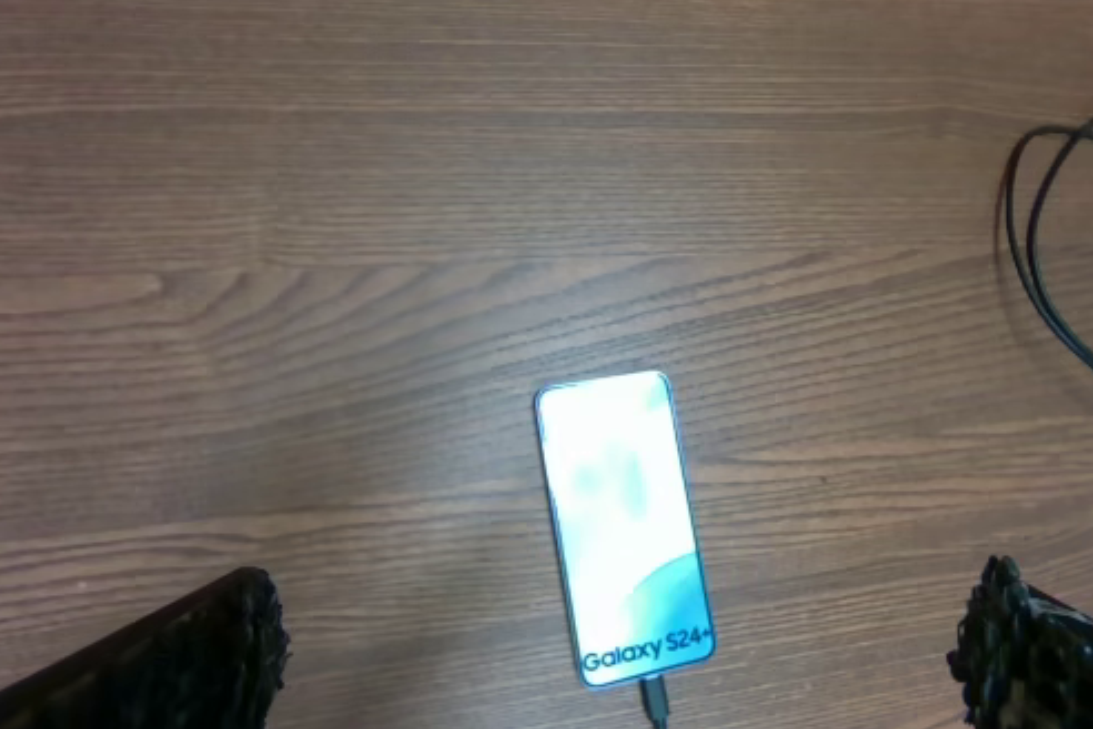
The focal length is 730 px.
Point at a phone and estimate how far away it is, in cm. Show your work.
Pixel: (616, 474)
Endpoints: (601, 379), (649, 673)
Apparent size = √((649 − 601)² + (673 − 379)²) = 298 px
True size ≈ 15.6 cm
Distance from the camera = focal length × true size ÷ apparent size = 730 × 15.6 ÷ 298 = 38.2 cm
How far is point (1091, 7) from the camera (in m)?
0.560
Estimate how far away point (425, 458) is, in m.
0.373
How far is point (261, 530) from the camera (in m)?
0.348
